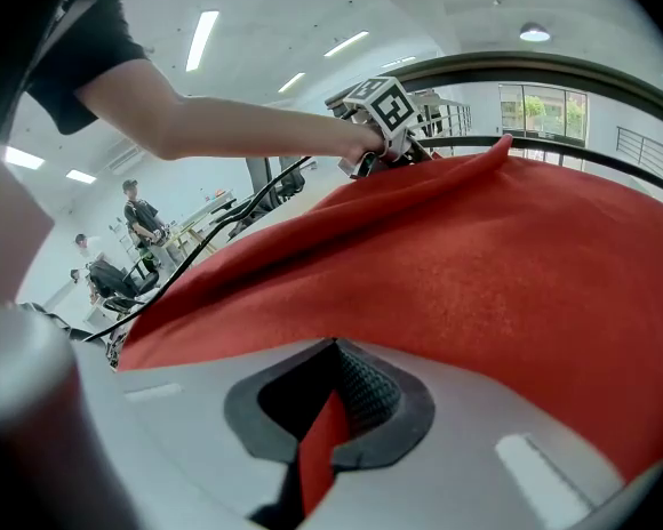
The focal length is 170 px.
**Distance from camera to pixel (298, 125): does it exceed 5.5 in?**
yep

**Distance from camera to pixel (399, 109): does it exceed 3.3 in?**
yep

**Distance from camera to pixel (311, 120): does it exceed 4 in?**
yep

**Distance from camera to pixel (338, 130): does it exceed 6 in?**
yep

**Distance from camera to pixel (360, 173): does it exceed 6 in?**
yep

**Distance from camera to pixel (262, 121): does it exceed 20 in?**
nope

